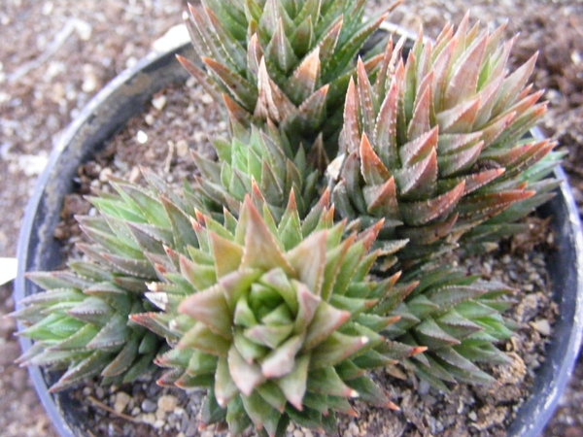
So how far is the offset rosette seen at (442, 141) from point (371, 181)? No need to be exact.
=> about 19 mm
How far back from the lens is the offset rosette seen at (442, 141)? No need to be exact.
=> about 180 mm
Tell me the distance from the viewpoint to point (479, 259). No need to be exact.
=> about 243 mm
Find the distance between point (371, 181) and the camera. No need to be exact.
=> about 191 mm
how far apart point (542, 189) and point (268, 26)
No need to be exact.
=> about 86 mm
